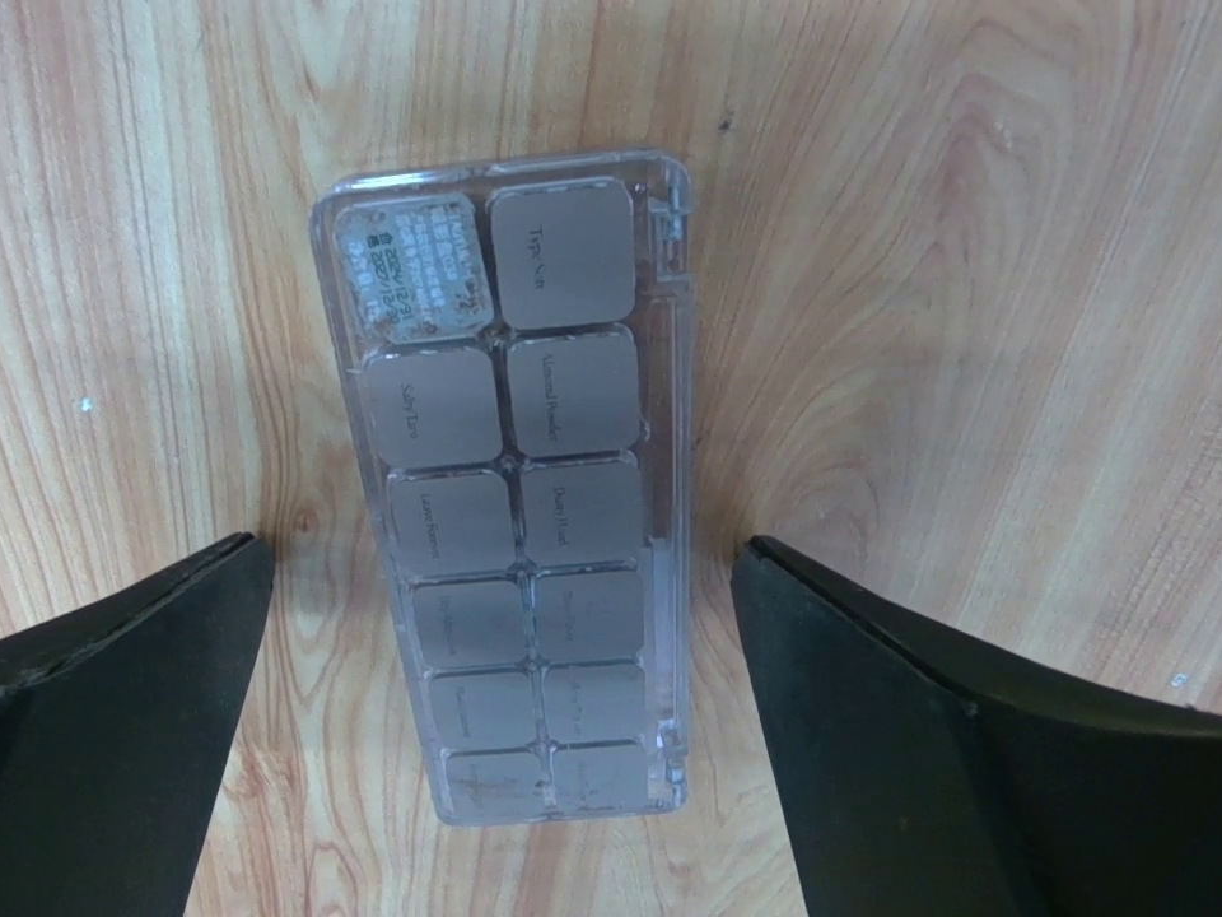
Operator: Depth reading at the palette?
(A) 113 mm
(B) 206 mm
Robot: A
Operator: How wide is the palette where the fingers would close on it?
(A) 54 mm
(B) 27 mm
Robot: A
